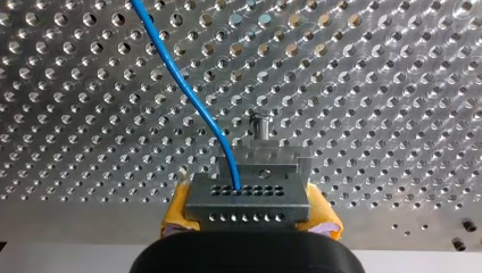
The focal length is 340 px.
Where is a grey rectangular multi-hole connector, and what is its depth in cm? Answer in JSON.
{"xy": [266, 207], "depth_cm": 11.3}
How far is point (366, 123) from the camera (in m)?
0.280
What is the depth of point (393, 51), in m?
0.245
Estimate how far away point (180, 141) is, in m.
0.297
